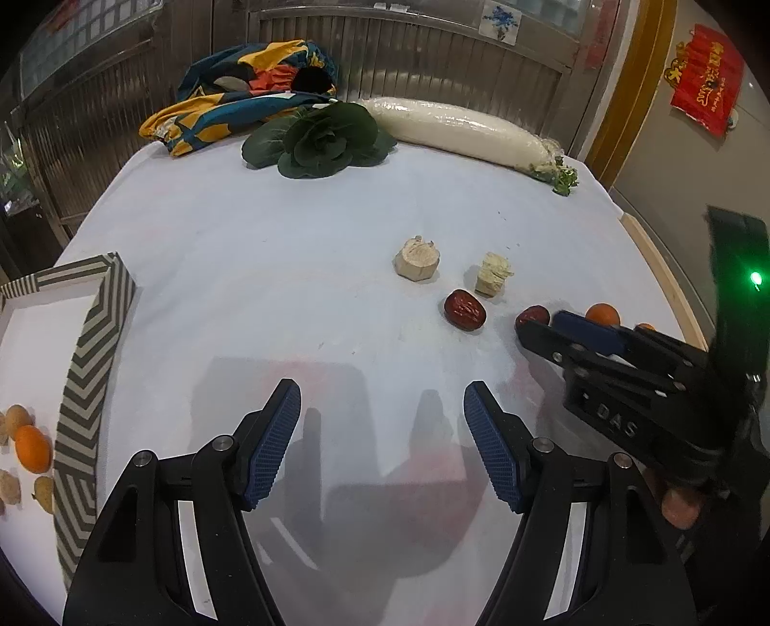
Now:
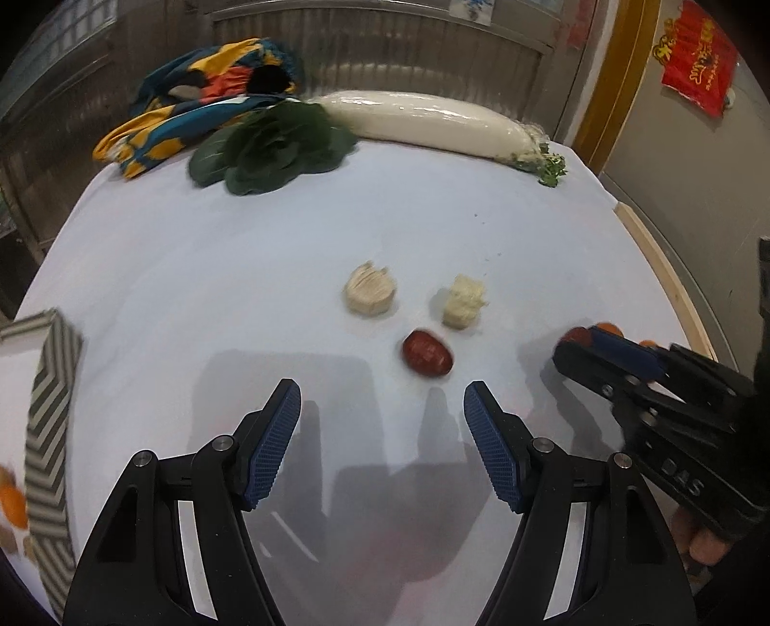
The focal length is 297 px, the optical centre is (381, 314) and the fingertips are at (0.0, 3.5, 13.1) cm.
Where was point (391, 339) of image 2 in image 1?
[434, 298]
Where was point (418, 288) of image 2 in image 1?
[454, 264]
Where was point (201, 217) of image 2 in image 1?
[254, 196]
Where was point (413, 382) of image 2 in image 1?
[453, 332]
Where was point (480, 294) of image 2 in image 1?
[506, 266]
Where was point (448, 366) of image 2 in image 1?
[482, 320]
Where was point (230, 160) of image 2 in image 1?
[288, 146]
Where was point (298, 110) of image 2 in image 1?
[349, 110]
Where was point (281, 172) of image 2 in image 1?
[330, 163]
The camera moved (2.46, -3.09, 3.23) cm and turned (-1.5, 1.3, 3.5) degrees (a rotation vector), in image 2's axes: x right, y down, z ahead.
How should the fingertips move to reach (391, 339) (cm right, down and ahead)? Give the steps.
Match in image 1: (434, 298)
Lens distortion: small
Corrected for the turn = (434, 298) rotated by (1.5, -1.3, -3.5) degrees = (426, 287)
Disparity in y = 287 - 339 = -52 px
Pixels from centre = 287 - 314 = -27 px
Depth = (focal length · move down - pixels from centre · move ahead) / disparity = (297 · (-3.09) - (-27) · 3.23) / (-52) = (-917.73 - (-87.21)) / (-52) = -830.52 / (-52) = 16.0 cm
Right of the camera = (x - centre x) · depth / focal length = (391 - 381) · 16.0 / 297 = 0.5 cm
Down from the camera = (y - centre y) · depth / focal length = (339 - 314) · 16.0 / 297 = 1.3 cm
From the fingertips = (right, down, depth) - fingertips = (0.5, 1.3, 16.0) - (0.0, 3.5, 13.1) = (0.5, -2.2, 2.9) cm
Between the fingers? no
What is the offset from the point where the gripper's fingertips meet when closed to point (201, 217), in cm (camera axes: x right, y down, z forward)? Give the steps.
Match in image 1: (254, 196)
Lens distortion: too large to triangulate
Depth by eye ≈ 21.1 cm
Right of the camera ≈ -15.4 cm
Down from the camera ≈ -8.3 cm
From the fingertips = (right, down, depth) - fingertips = (-15.4, -8.3, 21.1) - (0.0, 3.5, 13.1) = (-15.4, -11.8, 8.0) cm
Between the fingers? no
